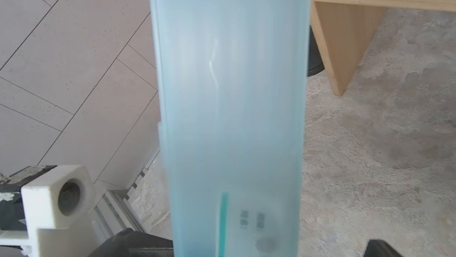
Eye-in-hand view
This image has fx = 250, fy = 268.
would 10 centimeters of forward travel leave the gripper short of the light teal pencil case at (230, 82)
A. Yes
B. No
B. No
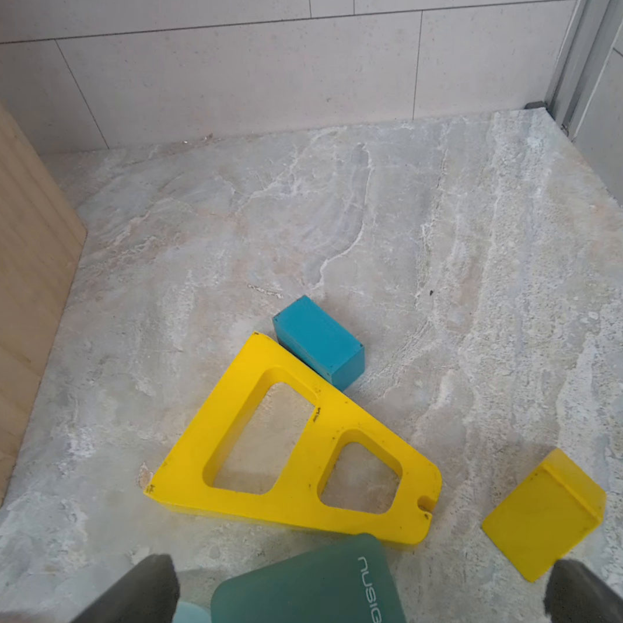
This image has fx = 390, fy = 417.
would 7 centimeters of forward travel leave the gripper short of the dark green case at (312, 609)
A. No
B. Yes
A. No
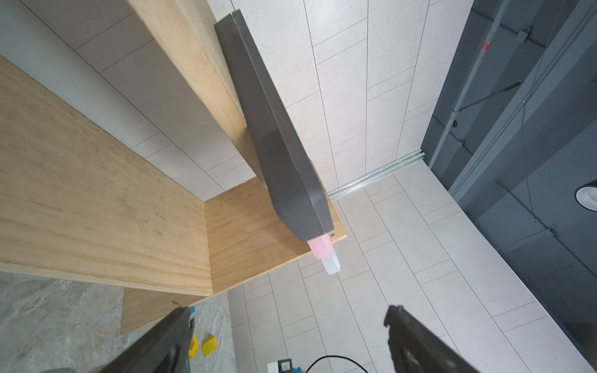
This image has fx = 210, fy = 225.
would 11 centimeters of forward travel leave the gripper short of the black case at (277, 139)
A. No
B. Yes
A. No
